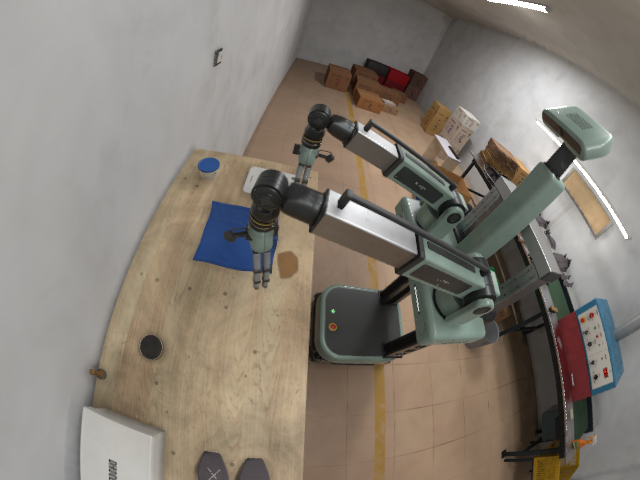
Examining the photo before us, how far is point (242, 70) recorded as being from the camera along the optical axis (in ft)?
4.424

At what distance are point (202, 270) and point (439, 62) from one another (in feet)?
22.981

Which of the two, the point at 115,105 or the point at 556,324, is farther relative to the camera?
the point at 556,324

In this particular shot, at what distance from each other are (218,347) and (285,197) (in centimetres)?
46.6

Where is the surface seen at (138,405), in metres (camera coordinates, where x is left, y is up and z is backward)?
(0.487, -0.444, -0.421)

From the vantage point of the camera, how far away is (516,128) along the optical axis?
101.34 inches

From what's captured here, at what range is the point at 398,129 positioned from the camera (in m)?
3.939

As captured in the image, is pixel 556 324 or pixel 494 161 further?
pixel 494 161

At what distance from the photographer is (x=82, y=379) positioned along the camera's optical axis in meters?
0.344

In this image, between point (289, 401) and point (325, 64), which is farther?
point (325, 64)

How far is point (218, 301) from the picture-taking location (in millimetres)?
674

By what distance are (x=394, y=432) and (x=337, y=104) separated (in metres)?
4.480

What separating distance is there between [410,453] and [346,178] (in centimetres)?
260.2

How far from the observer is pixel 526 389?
64.27 inches

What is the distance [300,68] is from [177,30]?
5398mm

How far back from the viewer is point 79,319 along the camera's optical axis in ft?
1.219

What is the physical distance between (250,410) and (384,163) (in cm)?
79.3

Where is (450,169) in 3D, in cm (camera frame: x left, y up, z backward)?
(-185.7, 100.3, -305.3)

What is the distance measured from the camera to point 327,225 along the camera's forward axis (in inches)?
17.84

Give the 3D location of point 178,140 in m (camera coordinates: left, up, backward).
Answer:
(0.570, 0.401, -0.818)

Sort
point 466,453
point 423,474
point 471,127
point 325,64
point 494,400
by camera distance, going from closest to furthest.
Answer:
point 423,474
point 466,453
point 494,400
point 471,127
point 325,64

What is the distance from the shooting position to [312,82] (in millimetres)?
4249

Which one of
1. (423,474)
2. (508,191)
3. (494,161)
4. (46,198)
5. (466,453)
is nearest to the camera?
(46,198)
